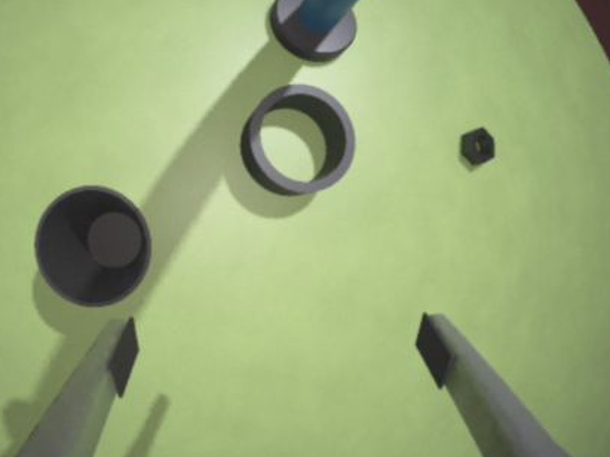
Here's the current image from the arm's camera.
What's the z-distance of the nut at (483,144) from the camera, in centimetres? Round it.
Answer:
44 centimetres
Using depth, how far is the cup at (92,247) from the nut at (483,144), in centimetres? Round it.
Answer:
44 centimetres
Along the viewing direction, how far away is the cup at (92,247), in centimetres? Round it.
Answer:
31 centimetres
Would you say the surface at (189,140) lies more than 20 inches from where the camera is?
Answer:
no
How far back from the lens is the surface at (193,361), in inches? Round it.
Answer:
14 inches
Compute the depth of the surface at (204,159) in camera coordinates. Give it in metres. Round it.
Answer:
0.34 metres
